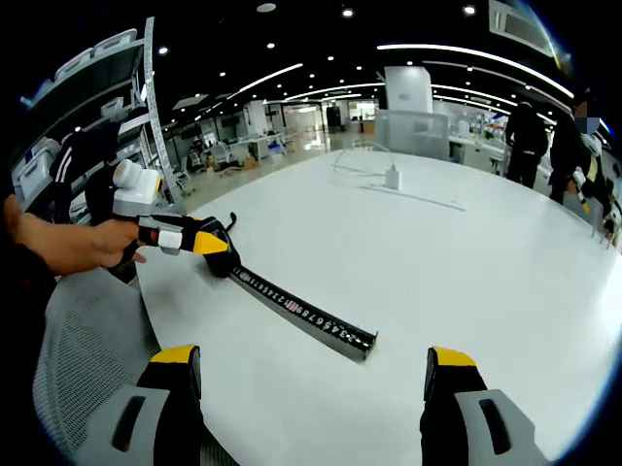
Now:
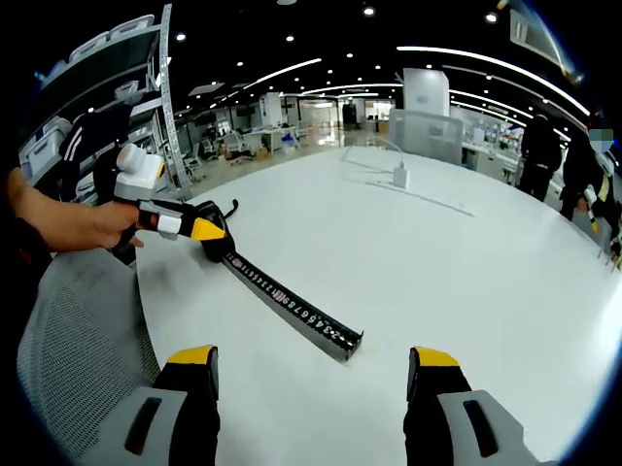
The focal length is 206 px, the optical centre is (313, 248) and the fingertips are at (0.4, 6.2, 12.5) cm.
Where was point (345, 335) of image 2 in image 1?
[360, 337]
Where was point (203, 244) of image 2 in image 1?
[206, 258]
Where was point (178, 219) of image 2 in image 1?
[179, 234]
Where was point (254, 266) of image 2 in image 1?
[263, 279]
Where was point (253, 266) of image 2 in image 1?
[262, 279]
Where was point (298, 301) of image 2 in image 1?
[312, 309]
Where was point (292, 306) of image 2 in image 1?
[306, 314]
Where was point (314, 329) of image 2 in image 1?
[330, 334]
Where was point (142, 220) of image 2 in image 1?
[142, 236]
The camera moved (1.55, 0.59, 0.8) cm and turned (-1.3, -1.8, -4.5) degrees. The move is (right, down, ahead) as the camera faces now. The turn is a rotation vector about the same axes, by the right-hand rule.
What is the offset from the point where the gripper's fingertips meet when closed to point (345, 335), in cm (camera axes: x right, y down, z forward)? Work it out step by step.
In image 1: (360, 337)
Lens distortion: too large to triangulate
Depth ≈ 17.6 cm
Right of the camera ≈ 2.9 cm
Down from the camera ≈ 8.0 cm
Offset = (right, down, depth) - fingertips = (2.9, 8.0, 17.6) - (0.4, 6.2, 12.5) = (2.5, 1.8, 5.1) cm
Between the fingers? no
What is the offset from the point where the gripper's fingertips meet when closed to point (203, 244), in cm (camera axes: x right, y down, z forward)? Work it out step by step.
In image 1: (206, 258)
Lens distortion: too large to triangulate
Depth ≈ 30.3 cm
Right of the camera ≈ -17.9 cm
Down from the camera ≈ -0.7 cm
Offset = (right, down, depth) - fingertips = (-17.9, -0.7, 30.3) - (0.4, 6.2, 12.5) = (-18.3, -6.9, 17.8) cm
Between the fingers? no
